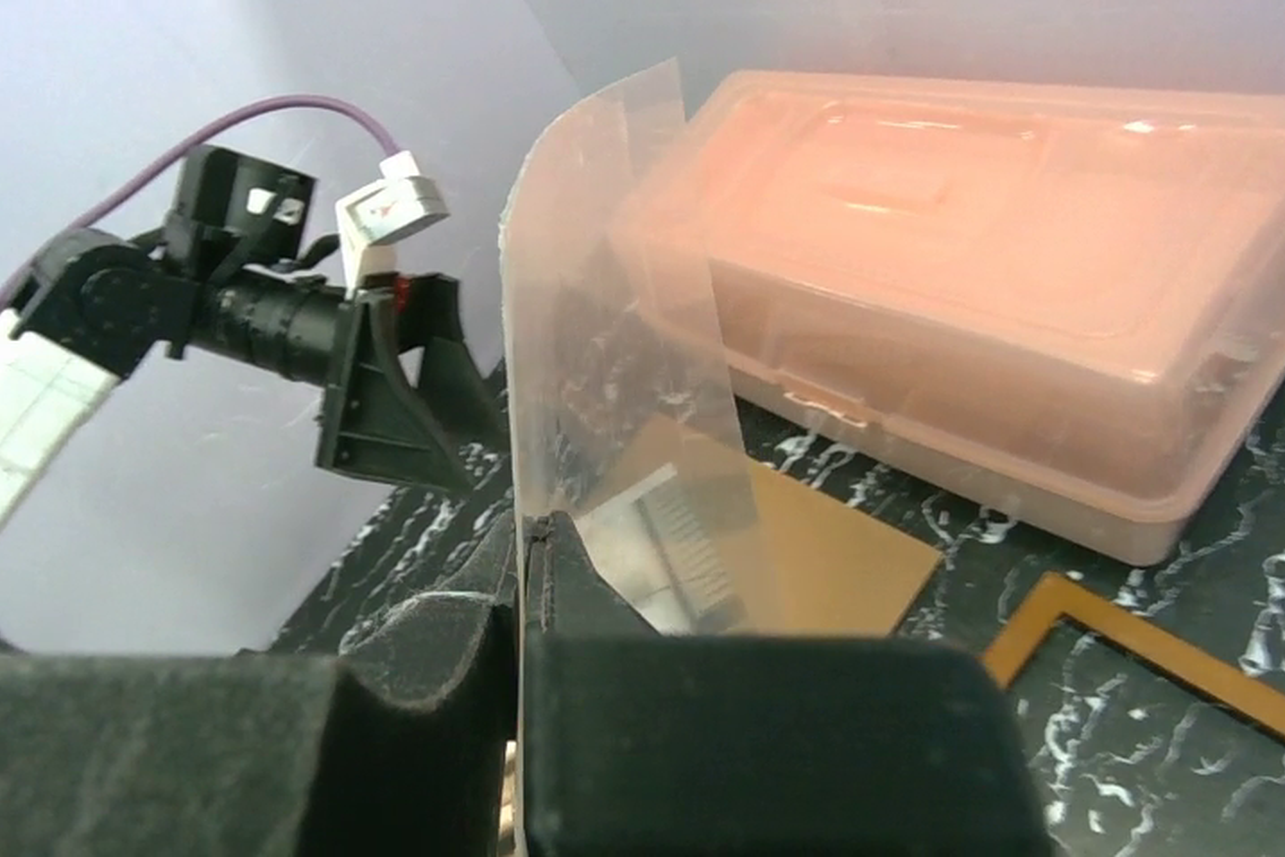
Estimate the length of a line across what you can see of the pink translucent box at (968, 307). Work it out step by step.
True span ≈ 26.5 cm
Edges: (959, 492), (980, 83)
Span in the image = √((980 - 959)² + (492 - 83)²) = 410 px
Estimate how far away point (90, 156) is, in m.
0.631
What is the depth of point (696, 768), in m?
0.030
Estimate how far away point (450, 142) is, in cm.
81.5
